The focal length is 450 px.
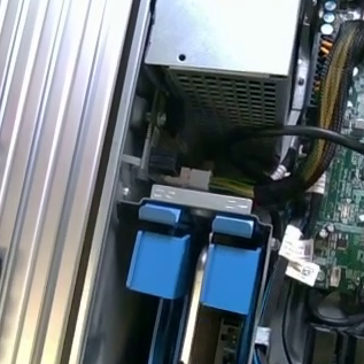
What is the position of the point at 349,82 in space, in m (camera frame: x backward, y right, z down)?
(-0.253, 0.091, -0.054)

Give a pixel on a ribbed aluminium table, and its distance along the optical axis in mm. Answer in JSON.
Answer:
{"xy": [51, 106], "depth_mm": 401}

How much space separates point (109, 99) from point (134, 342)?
0.215 m

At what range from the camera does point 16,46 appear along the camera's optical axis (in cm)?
42.0

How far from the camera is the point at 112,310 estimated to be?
0.223 meters

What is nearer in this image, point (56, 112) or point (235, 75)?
point (235, 75)

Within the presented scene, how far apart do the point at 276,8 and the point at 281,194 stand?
10.4 cm

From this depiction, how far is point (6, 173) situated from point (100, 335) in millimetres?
231

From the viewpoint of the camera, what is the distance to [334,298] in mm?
312

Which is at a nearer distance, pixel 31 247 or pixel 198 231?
pixel 198 231

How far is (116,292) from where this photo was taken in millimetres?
221

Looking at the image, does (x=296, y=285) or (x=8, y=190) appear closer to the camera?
(x=296, y=285)

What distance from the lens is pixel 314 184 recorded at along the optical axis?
0.271 metres

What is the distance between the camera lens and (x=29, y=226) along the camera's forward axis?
38.2 centimetres

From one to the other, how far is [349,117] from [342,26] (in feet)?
0.278

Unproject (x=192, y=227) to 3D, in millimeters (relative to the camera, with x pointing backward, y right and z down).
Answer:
(-206, 5, 21)

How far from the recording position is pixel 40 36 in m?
0.417

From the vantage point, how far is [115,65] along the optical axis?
1.301 ft
